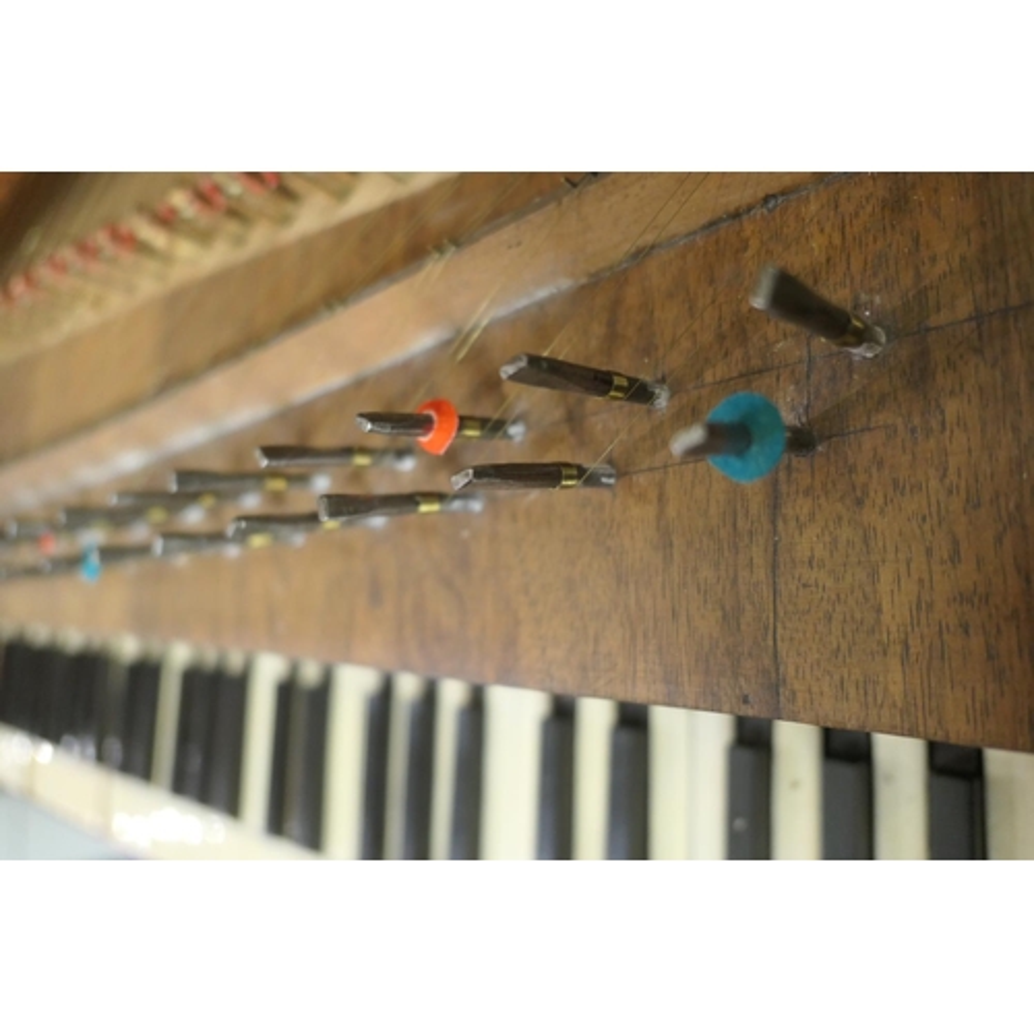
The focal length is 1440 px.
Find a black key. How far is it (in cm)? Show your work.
Location: (468, 780)
Edges: (464, 859), (474, 687)
Span in the image = √((474 - 464)² + (859 - 687)²) = 172 px
Actual span ≈ 4.1 cm
Distance from the camera = focal length × actual span / span in the image = 1440 × 4.1 / 172 = 34.3 cm
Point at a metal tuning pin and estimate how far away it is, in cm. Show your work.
Location: (584, 381)
Edges: (501, 367), (668, 396)
Span in the image = √((668 - 501)² + (396 - 367)²) = 169 px
Actual span ≈ 3.1 cm
Distance from the camera = focal length × actual span / span in the image = 1440 × 3.1 / 169 = 26.4 cm
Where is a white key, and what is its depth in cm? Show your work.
Location: (346, 759)
Edges: (338, 857), (354, 664)
Span in the image = √((354 - 338)² + (857 - 664)²) = 194 px
Actual span ≈ 5.1 cm
Distance from the camera = focal length × actual span / span in the image = 1440 × 5.1 / 194 = 37.9 cm
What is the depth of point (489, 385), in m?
0.307
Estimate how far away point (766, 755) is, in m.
0.295
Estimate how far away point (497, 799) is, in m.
0.343
